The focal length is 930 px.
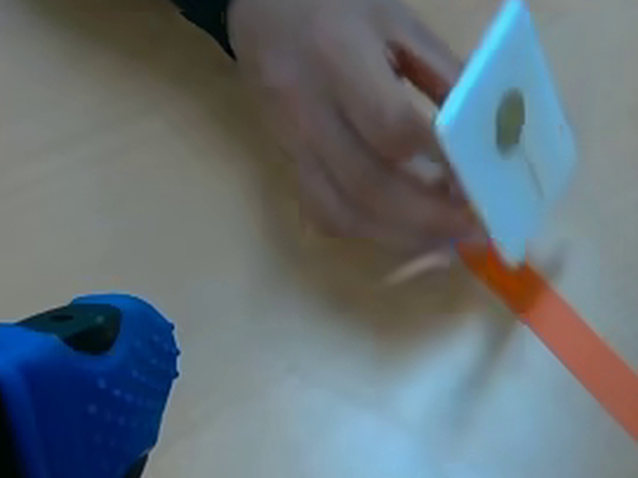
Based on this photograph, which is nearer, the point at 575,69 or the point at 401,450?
the point at 401,450

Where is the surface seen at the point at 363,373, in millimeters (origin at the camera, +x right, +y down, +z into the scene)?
(17, 49, 339)

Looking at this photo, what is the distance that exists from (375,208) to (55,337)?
253 mm

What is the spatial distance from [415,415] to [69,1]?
28.6cm

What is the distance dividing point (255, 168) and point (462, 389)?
137mm

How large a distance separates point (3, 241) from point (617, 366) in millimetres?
247

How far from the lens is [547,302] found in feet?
1.149

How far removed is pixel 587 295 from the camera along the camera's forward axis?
1.151 ft

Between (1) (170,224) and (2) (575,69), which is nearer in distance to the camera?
(1) (170,224)

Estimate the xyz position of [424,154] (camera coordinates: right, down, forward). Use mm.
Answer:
(39, -31, 337)

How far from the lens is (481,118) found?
0.969 feet

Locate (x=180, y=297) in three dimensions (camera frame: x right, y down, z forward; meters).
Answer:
(-0.052, 0.023, 0.367)

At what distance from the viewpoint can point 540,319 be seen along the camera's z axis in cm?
34.6

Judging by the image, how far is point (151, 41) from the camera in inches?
18.23

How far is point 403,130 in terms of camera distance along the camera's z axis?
1.073 ft

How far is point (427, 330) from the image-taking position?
348 millimetres

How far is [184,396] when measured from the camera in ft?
1.115

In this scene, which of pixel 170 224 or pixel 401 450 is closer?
pixel 401 450

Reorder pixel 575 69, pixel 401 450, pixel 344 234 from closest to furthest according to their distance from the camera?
pixel 401 450
pixel 344 234
pixel 575 69

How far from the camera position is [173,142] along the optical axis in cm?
42.0

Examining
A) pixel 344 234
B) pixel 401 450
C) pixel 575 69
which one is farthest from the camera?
pixel 575 69

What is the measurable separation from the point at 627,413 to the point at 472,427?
0.185ft

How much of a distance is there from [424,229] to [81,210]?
0.146 m
